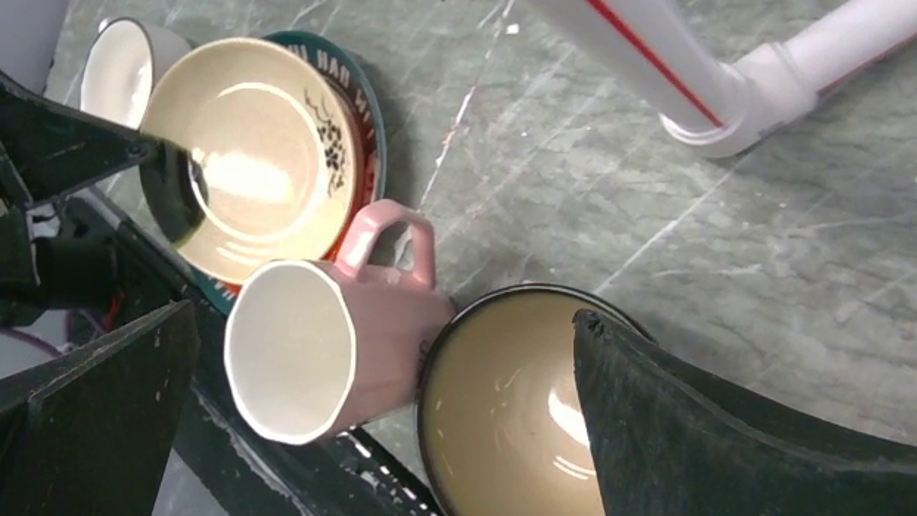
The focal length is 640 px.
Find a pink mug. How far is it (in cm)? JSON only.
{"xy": [308, 378], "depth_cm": 31.6}
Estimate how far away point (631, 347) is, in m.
0.113
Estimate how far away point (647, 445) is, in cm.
10.1
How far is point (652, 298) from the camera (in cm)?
30.4
